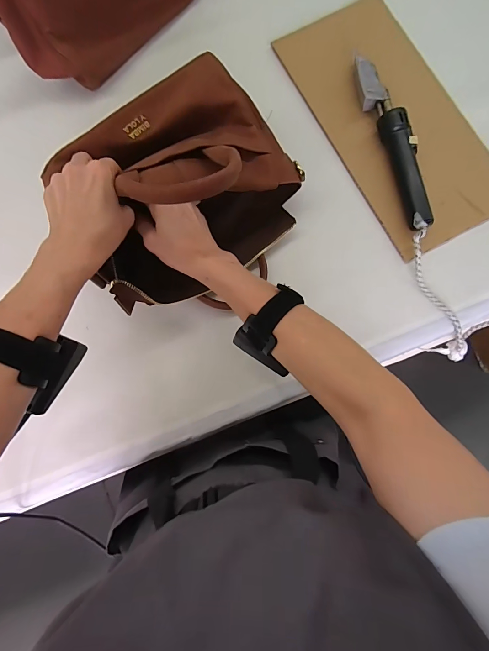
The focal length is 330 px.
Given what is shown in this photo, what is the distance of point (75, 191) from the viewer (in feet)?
0.94

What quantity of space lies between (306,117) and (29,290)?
1.465ft

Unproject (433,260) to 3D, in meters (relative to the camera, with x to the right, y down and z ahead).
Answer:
(0.267, -0.091, 0.467)

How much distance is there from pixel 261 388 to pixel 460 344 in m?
0.29

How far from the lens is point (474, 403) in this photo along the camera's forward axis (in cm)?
134.2

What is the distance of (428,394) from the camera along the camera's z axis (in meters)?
1.52

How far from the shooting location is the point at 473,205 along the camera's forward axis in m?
0.46

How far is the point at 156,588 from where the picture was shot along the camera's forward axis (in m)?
0.19

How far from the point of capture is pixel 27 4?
41.5 centimetres

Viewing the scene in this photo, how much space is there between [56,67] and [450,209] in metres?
0.59

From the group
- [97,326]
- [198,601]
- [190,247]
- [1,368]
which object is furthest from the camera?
[97,326]

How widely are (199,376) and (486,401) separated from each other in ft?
4.37

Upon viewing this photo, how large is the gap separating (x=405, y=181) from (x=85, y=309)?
46.8 cm

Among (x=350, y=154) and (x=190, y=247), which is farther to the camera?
(x=350, y=154)

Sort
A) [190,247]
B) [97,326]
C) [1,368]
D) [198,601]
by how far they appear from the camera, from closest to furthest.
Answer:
[198,601], [1,368], [190,247], [97,326]

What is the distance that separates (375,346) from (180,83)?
0.40 meters

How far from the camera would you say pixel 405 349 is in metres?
0.46

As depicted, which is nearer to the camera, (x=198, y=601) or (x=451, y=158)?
(x=198, y=601)

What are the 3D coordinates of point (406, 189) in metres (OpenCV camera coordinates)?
(0.221, -0.185, 0.451)

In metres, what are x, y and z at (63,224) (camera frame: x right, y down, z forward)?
(-0.155, -0.087, 0.283)

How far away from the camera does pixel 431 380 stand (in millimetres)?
1510

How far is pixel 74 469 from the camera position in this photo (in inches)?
16.62

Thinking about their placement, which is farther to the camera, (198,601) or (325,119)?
(325,119)
